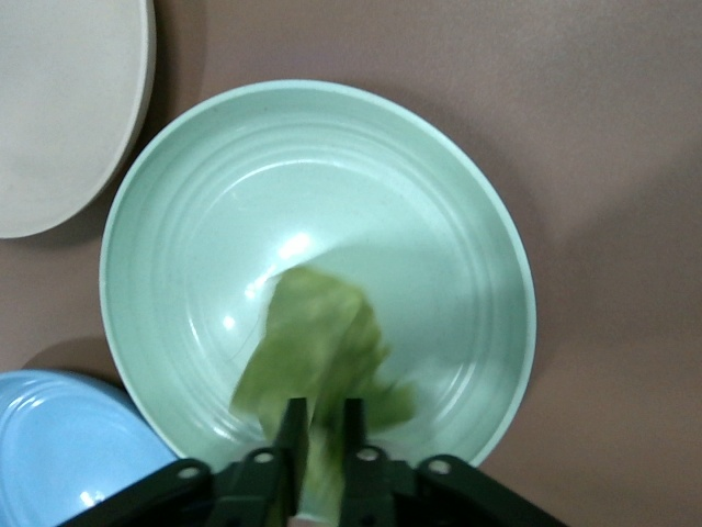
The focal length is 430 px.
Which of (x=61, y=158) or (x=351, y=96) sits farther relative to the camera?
(x=61, y=158)

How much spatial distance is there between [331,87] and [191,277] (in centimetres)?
11.0

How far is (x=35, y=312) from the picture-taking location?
0.822 ft

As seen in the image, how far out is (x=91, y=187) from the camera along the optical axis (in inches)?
7.91

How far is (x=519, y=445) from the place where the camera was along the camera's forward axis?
19.2cm

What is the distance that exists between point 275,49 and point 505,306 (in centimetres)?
14.4

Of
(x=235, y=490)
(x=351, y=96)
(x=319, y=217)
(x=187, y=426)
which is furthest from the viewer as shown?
(x=187, y=426)

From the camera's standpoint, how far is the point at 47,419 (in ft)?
0.84

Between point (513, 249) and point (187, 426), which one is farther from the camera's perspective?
point (187, 426)

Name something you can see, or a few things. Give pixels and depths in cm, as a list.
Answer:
- beige-white plate (61, 110): 20.5 cm
- lettuce (318, 346): 17.8 cm
- mint plate (176, 187): 18.8 cm

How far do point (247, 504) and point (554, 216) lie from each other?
0.15 m

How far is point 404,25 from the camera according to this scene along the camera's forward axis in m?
0.17

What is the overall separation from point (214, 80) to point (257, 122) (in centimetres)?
4.0

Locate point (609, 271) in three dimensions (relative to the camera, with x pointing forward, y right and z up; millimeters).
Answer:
(170, 103, -3)

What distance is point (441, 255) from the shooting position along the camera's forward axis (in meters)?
0.17

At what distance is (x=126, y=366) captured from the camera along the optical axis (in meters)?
0.20

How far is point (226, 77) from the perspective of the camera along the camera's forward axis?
19.0cm

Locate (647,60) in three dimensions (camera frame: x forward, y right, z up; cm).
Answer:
(15.3, 10.7, 7.4)
